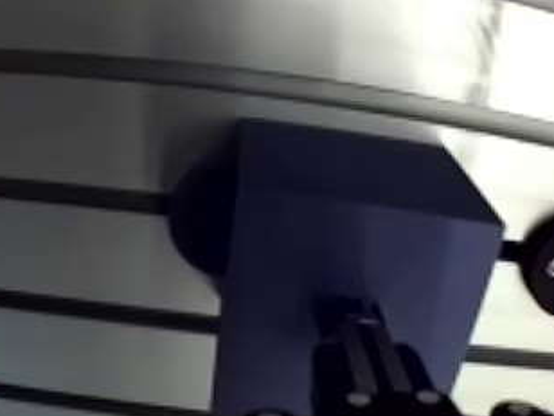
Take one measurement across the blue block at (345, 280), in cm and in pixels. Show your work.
Actual span ≈ 7.3 cm
Edge pixels: (227, 269), (483, 293)
Span in pixels = √((483 - 227)² + (293 - 269)²) = 257 px
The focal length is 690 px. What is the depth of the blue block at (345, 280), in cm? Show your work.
Distance = focal length × actual span / span in pixels = 690 × 7.3 / 257 = 19.6 cm
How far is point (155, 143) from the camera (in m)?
0.24
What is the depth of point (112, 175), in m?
0.25
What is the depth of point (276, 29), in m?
0.22
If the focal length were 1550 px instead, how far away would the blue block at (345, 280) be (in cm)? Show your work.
Distance = focal length × actual span / span in pixels = 1550 × 7.3 / 257 = 44.0 cm
